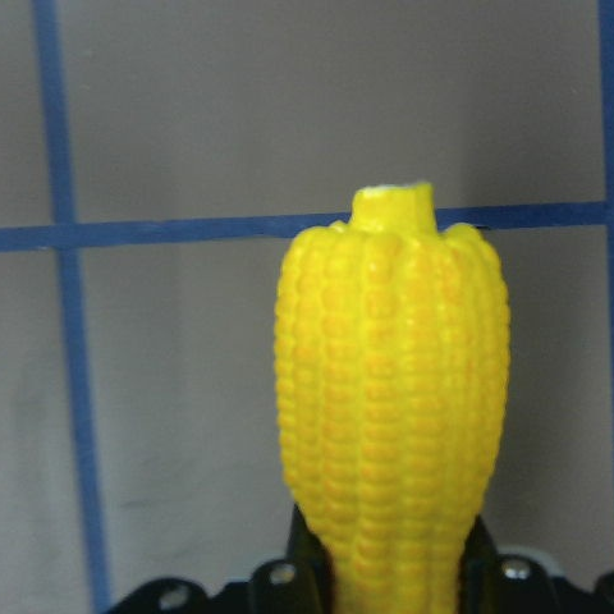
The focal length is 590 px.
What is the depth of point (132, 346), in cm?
24.8
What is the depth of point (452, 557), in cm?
12.8
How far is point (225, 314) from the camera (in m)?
0.247
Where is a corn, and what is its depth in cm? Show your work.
Position in the image: (393, 307)
Edge pixels: (278, 399), (504, 399)
Apparent size = 504 - 278 = 226 px
Actual size ≈ 4.9 cm
Depth = focal length · actual size / apparent size = 590 · 4.9 / 226 = 12.8 cm
